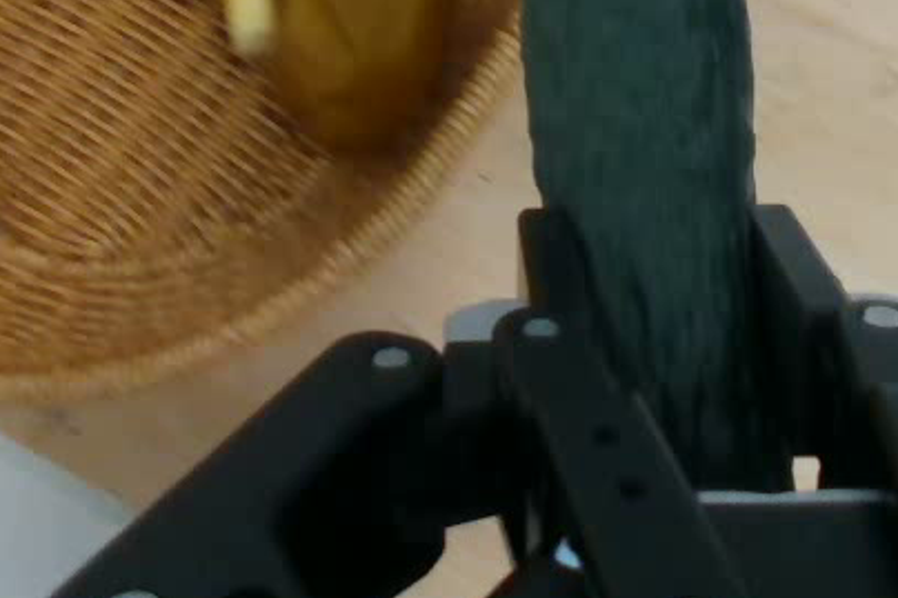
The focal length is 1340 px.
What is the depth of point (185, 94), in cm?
44.4
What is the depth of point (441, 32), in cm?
40.0
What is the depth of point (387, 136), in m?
0.403
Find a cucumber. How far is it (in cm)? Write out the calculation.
Pixel: (636, 54)
Endpoints: (526, 54), (749, 34)
Size in pixels = sqrt((749 - 526)^2 + (54 - 34)^2) = 224 px
Physical size ≈ 3.2 cm
Depth = focal length * physical size / size in pixels = 1340 * 3.2 / 224 = 19.1 cm
